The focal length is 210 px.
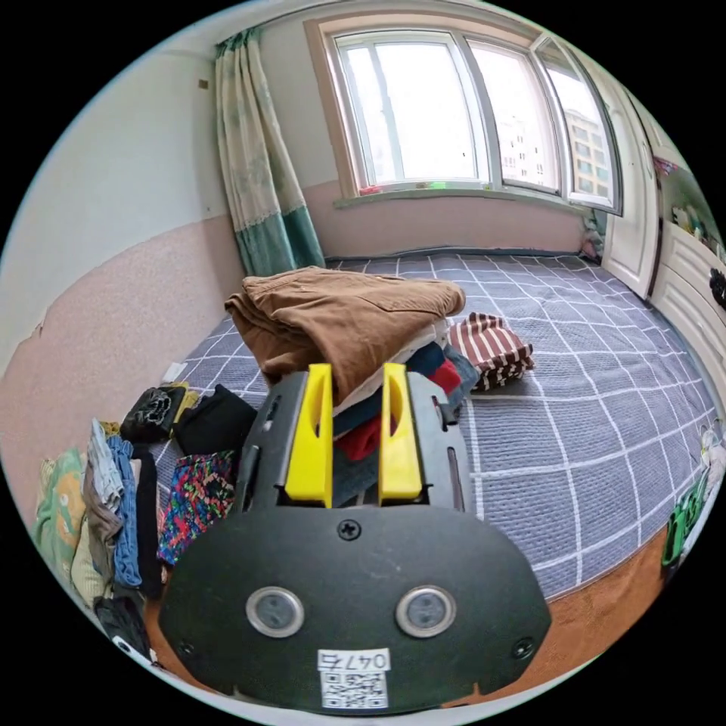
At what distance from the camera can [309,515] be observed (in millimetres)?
49

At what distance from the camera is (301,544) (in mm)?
42

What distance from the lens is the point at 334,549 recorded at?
0.136 ft

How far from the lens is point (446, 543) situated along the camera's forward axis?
42 mm

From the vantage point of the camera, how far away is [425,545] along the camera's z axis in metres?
0.042

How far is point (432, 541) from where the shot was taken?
0.140 ft
